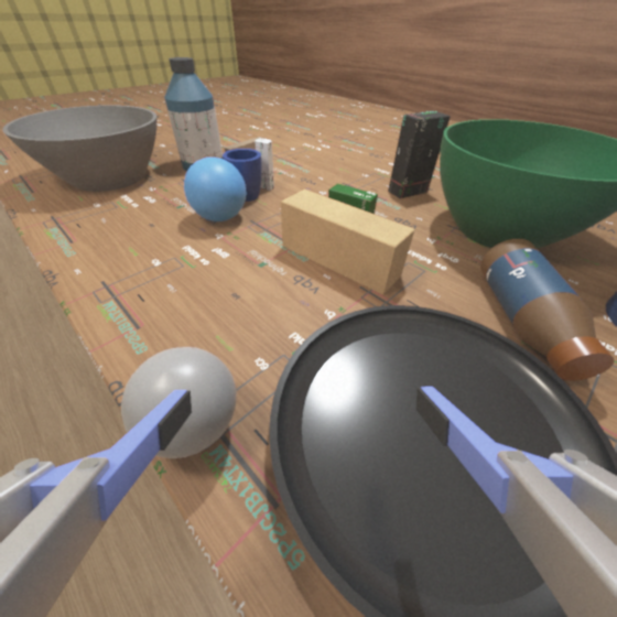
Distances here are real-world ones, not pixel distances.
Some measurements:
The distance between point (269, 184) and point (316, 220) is 18 centimeters.
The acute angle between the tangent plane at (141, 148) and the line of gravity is 26°.
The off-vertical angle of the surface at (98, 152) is 23°.
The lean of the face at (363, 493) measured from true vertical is 90°.
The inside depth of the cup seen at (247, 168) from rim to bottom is 5 centimeters.
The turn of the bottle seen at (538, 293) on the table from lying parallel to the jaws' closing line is 87°.
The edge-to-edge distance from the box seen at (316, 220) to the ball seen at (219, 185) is 6 centimeters.
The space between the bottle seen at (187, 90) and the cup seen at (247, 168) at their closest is 8 centimeters.
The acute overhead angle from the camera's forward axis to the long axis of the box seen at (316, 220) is 52°.
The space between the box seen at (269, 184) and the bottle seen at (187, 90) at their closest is 9 centimeters.
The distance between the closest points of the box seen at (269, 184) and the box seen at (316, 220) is 12 centimeters.
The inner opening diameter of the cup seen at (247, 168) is 4 centimeters.
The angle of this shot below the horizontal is 44°.
